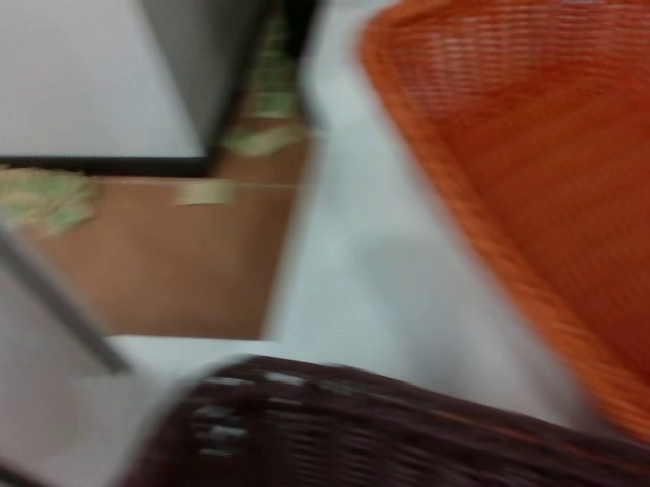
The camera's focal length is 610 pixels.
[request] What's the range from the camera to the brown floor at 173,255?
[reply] Roughly 142.9 cm.
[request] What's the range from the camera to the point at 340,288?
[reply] Roughly 38.4 cm.
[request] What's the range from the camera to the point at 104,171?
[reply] Roughly 162.0 cm.
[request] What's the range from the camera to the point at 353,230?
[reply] Roughly 40.8 cm.
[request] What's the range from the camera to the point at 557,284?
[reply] Roughly 36.9 cm.
